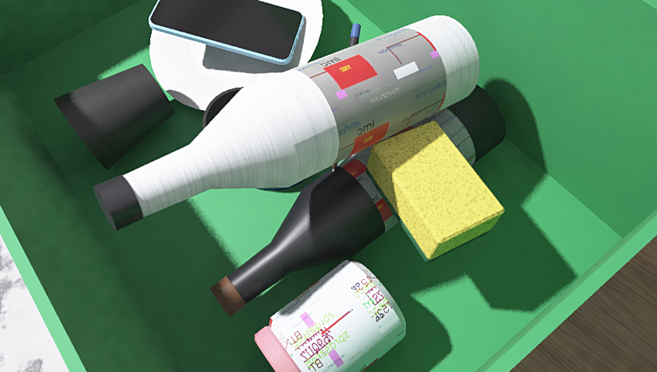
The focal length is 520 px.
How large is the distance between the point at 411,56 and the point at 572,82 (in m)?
0.141

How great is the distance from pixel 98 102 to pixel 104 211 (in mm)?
220

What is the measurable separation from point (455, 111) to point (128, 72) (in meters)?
0.320

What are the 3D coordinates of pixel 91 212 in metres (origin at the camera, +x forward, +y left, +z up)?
(0.534, 0.242, -0.027)

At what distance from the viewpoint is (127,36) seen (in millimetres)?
646

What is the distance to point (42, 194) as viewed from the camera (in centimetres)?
40.9

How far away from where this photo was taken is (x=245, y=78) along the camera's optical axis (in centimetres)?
58.2

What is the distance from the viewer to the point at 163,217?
20.74 inches

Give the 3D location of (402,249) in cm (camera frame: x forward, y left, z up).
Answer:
(49.6, -7.0, -6.0)

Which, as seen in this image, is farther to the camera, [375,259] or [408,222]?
[375,259]

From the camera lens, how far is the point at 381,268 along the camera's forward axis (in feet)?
1.602

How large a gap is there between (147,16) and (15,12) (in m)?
0.144

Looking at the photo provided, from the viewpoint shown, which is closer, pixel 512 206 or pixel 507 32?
pixel 507 32

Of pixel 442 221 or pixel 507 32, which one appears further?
pixel 507 32

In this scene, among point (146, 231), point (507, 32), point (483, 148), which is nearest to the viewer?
point (507, 32)

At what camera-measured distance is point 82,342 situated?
10.60 inches

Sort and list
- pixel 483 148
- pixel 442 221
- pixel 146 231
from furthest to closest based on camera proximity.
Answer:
1. pixel 146 231
2. pixel 483 148
3. pixel 442 221

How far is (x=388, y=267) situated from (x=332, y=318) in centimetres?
11.3

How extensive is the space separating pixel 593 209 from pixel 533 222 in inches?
2.26

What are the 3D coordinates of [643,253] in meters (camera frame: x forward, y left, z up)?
(0.484, -0.291, -0.062)

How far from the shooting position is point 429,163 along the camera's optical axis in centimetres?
40.4

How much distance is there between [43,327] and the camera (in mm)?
1447

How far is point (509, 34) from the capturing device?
45.2 cm
